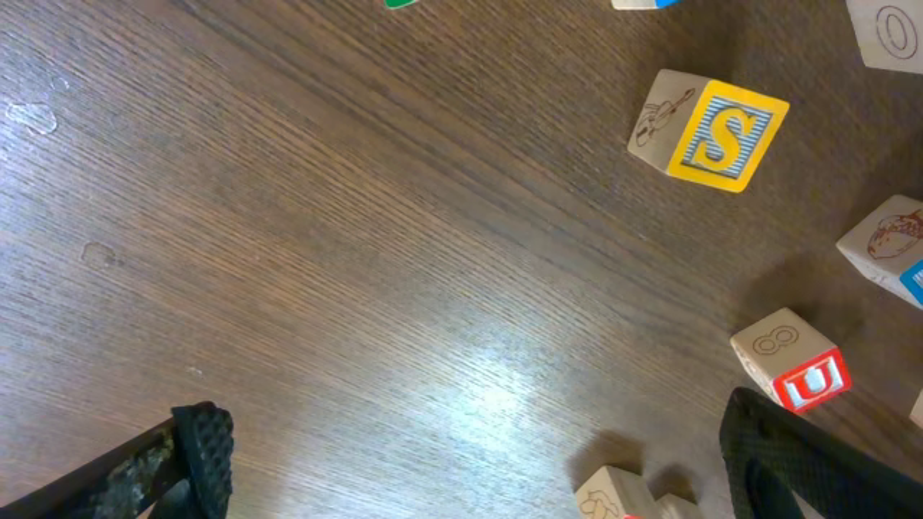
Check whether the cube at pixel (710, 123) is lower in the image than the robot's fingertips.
No.
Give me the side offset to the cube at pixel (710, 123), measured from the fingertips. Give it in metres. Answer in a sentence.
Laterally, the cube at pixel (710, 123) lies away from the gripper tips by 0.077 metres right.
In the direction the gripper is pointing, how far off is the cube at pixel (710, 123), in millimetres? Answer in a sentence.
The forward offset of the cube at pixel (710, 123) from the gripper's fingertips along the gripper's axis is 76 millimetres.
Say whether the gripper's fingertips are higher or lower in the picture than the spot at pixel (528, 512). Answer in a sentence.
In the picture, the gripper's fingertips appear higher than the spot at pixel (528, 512).
